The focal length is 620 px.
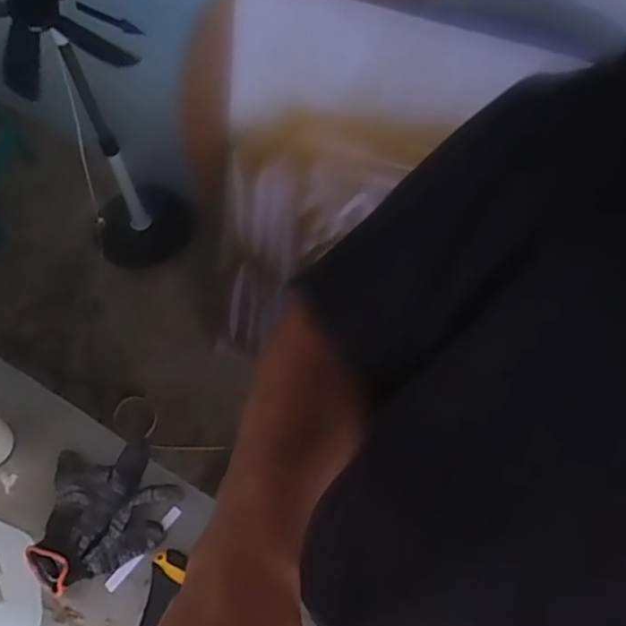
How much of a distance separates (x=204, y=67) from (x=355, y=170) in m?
0.519

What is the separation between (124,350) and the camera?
175.4 cm

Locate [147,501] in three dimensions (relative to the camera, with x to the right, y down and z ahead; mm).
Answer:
(-189, 215, 698)

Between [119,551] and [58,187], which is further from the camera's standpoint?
[58,187]

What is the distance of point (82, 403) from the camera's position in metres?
1.676

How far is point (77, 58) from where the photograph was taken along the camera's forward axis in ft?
4.487

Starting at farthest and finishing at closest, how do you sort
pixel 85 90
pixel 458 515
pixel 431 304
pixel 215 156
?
pixel 215 156, pixel 85 90, pixel 458 515, pixel 431 304

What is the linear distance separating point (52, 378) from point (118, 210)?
50.4cm

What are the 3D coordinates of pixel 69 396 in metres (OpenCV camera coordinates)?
(-0.671, 0.230, 1.673)

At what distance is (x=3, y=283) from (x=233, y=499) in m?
1.694

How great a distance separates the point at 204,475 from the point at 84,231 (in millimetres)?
824

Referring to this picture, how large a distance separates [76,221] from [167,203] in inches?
12.02

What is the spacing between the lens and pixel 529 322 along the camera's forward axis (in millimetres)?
254

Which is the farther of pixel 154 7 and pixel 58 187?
pixel 58 187

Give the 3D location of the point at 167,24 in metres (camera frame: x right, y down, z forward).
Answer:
(-0.378, -0.746, 1.579)

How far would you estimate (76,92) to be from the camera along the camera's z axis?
1426 mm

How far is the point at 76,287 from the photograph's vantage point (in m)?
1.782

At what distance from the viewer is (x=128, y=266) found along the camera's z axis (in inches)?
71.30

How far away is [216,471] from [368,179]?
2.619 feet

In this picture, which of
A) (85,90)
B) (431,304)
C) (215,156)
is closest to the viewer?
(431,304)

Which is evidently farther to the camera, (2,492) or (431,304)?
(2,492)

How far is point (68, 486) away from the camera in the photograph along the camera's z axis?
70.0 centimetres

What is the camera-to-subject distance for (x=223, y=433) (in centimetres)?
152.1
